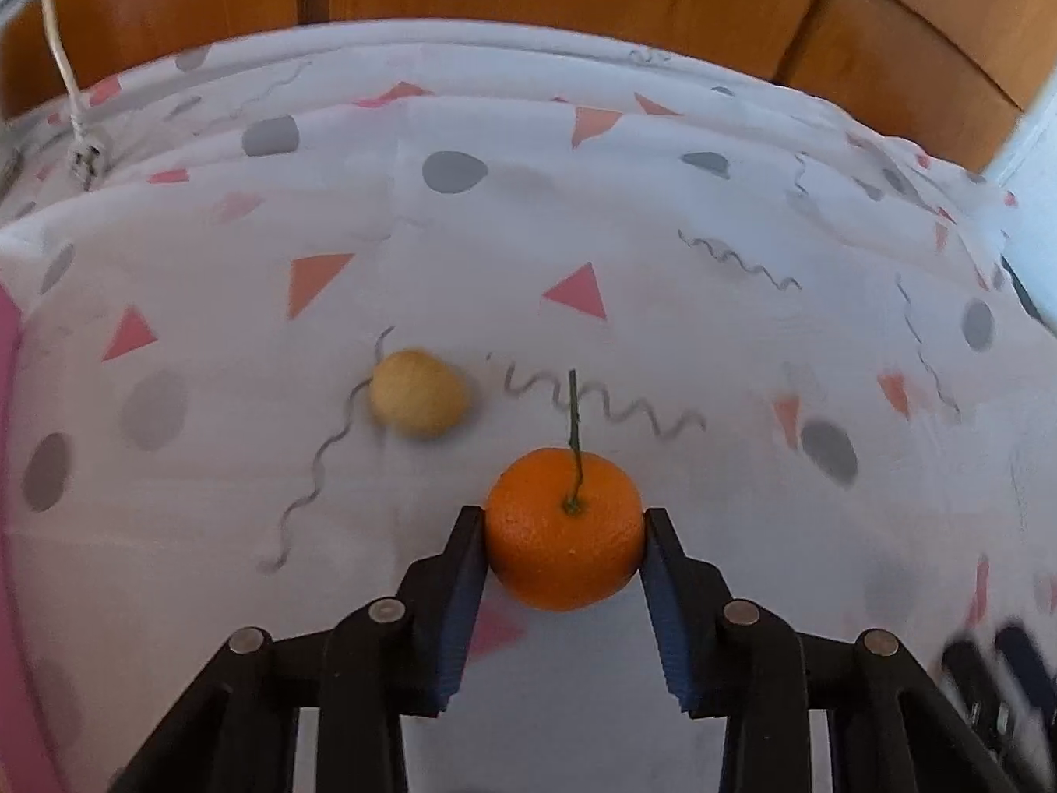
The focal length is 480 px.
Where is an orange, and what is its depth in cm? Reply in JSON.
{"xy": [558, 560], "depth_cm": 9.6}
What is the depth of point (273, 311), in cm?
14.9
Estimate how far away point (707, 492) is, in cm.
15.1
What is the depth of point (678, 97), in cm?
28.4
